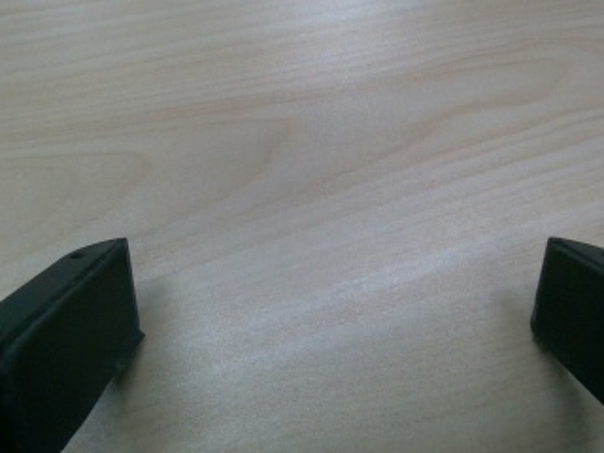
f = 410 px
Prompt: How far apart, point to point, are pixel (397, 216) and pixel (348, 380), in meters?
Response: Approximately 0.046 m.

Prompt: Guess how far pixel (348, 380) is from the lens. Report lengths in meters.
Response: 0.096 m from the camera.

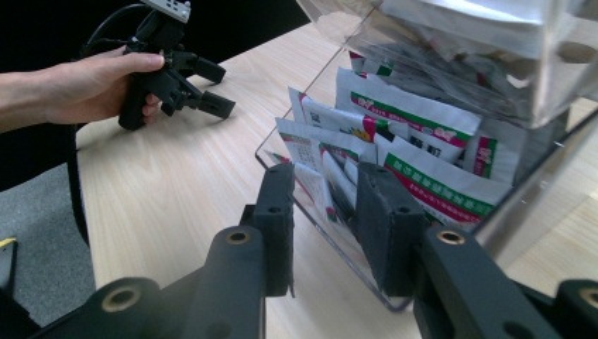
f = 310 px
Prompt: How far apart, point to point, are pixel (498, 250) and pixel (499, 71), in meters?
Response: Approximately 0.100 m.

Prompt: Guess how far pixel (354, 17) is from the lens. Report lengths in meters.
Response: 0.134 m from the camera.

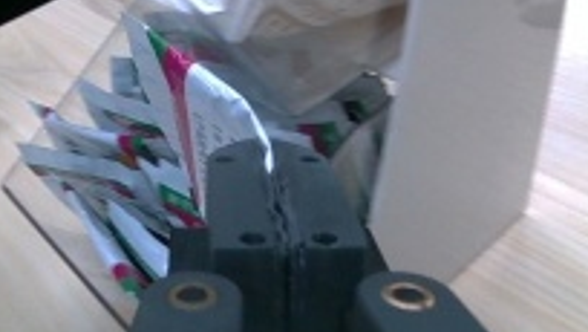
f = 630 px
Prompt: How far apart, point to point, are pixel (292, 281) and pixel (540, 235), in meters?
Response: Approximately 0.254 m.

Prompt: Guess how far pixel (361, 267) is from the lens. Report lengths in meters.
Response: 0.080 m from the camera.

